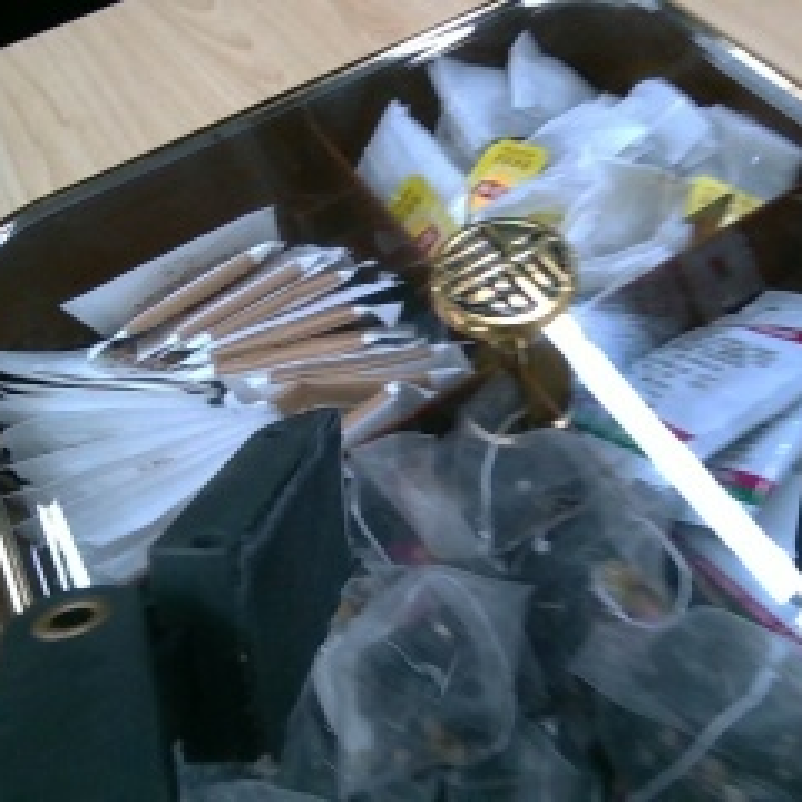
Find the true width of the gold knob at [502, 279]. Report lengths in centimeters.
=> 3.3cm
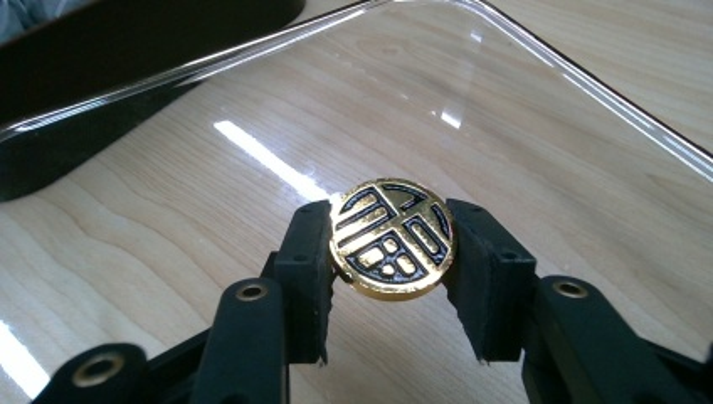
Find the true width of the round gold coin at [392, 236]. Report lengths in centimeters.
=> 2.8cm
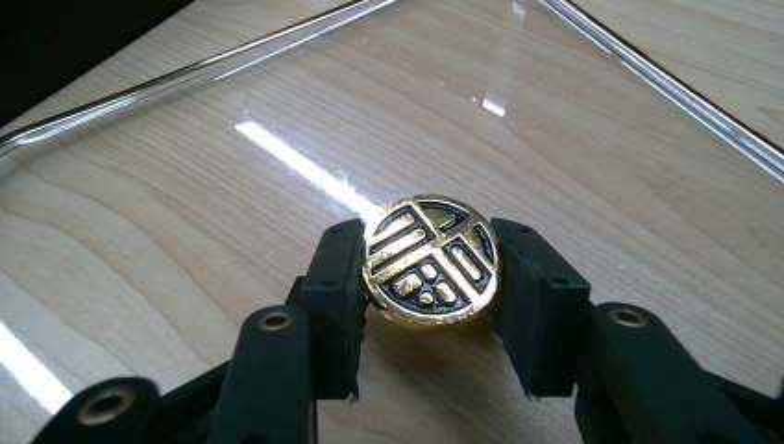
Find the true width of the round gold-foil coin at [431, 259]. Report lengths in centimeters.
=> 2.7cm
